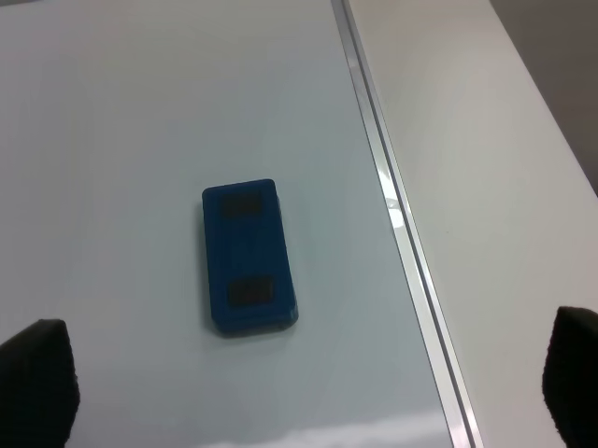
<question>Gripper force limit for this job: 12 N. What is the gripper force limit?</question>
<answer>12 N</answer>
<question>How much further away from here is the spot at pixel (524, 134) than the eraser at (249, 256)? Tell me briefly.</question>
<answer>Approximately 0.098 metres.</answer>
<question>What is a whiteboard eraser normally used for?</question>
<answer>It is used to wipe marker writing off a whiteboard.</answer>
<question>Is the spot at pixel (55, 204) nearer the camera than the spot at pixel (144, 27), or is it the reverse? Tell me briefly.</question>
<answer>Pretty sure it's the spot at pixel (55, 204).</answer>
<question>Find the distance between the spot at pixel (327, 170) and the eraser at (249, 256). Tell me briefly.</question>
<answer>Approximately 0.118 metres.</answer>
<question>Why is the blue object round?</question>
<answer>It isn't round; the blue object is rectangular.</answer>
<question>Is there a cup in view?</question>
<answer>No, there is no cup in view.</answer>
